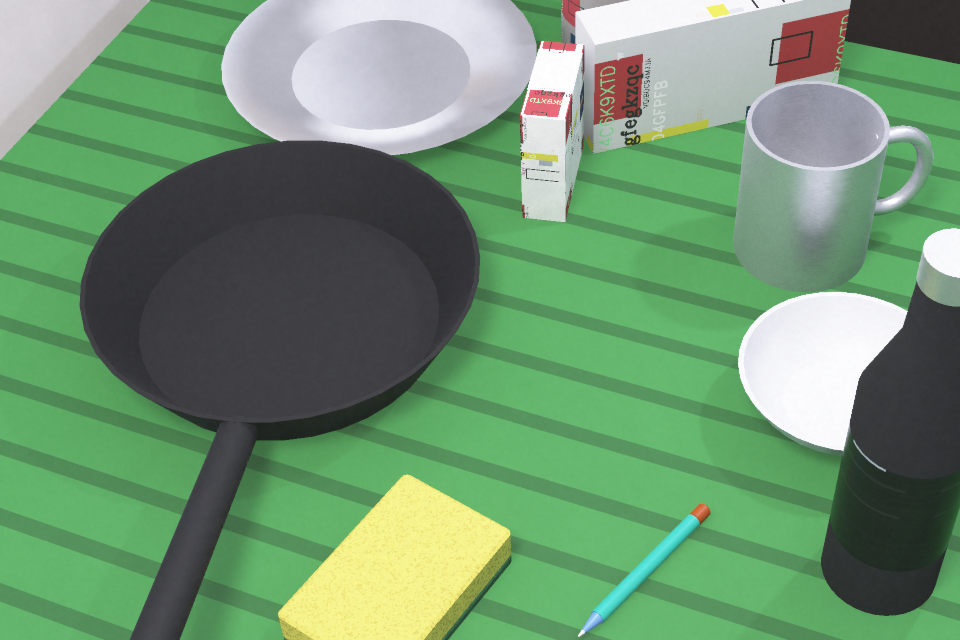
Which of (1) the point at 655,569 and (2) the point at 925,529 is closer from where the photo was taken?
(2) the point at 925,529

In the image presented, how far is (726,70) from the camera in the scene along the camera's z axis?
3.404ft

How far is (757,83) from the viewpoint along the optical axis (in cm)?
105.4

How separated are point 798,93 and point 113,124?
1.580 feet

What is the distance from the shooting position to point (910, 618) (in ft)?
2.60

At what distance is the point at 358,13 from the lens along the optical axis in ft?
3.83

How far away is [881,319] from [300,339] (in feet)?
1.14

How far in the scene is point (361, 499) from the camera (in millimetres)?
861

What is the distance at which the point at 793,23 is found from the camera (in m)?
1.03

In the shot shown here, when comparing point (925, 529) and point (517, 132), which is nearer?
point (925, 529)

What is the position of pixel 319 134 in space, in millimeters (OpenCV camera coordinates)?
(-111, -128, 1064)

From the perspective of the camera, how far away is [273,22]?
3.776ft

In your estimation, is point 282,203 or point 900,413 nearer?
point 900,413

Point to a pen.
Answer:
(646,567)

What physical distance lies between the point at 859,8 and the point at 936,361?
727 millimetres

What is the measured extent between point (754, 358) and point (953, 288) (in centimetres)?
25.1

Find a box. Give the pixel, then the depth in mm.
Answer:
(552, 131), 956 mm

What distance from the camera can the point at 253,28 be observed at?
114.2 cm

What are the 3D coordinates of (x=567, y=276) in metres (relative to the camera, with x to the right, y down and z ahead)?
(0.055, -0.028, 0.976)
